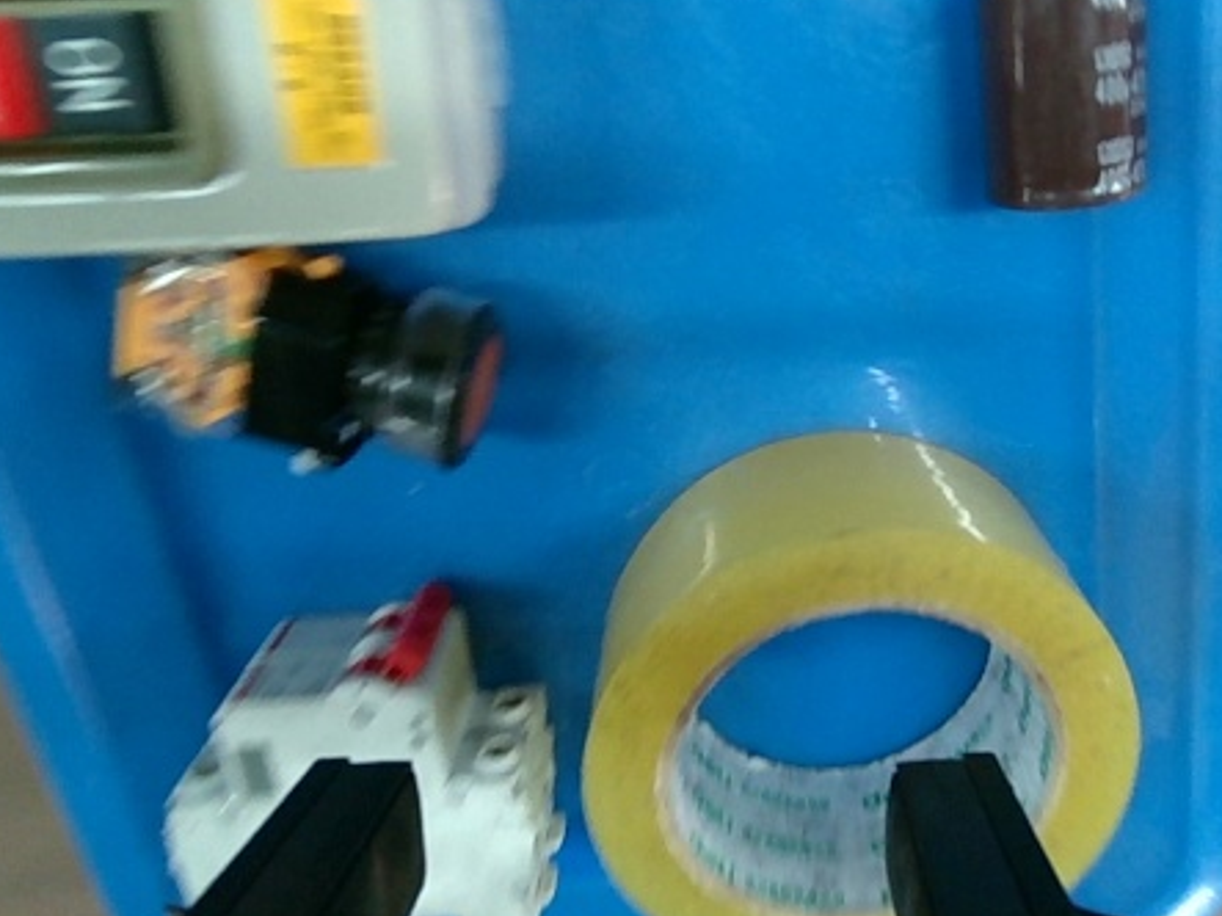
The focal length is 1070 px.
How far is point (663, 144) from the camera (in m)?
0.217
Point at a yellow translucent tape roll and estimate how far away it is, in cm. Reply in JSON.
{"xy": [748, 853], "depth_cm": 24.2}
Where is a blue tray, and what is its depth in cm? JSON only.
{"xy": [743, 246], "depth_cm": 22.5}
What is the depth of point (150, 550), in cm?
23.9
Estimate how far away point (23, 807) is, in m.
0.269
